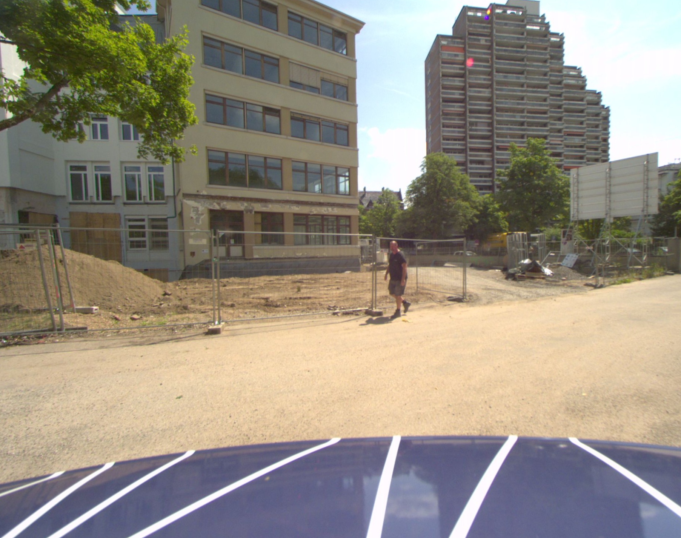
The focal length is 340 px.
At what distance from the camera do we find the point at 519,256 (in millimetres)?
18518

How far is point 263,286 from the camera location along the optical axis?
55.9 feet

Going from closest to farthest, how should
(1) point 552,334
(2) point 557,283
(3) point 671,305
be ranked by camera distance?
1. (1) point 552,334
2. (3) point 671,305
3. (2) point 557,283

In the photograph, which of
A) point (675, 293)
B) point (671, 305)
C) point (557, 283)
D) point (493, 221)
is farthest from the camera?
point (493, 221)

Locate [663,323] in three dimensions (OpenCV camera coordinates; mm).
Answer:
(6997, 1187, 6393)

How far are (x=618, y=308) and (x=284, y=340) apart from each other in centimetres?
869

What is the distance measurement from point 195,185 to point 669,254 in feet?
96.9

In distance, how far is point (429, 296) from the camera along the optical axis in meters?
12.6

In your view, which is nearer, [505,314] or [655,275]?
[505,314]

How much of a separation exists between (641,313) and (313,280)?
15241mm

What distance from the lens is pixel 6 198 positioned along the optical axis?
1059 inches

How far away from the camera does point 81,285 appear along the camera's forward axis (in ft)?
37.5

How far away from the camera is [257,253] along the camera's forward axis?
87.5ft

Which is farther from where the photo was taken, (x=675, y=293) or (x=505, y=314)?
(x=675, y=293)

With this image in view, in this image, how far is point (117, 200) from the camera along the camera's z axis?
30.2m

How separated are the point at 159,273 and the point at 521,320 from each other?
2931 cm

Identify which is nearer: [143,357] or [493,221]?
[143,357]

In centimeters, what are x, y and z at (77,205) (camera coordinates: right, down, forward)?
(-1985, -495, 3045)

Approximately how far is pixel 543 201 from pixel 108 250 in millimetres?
35406

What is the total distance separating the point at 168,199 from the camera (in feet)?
98.5

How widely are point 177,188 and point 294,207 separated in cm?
896

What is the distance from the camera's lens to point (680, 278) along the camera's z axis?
13.9 m

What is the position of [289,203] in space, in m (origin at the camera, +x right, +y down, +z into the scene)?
(-3.66, -5.05, 27.66)
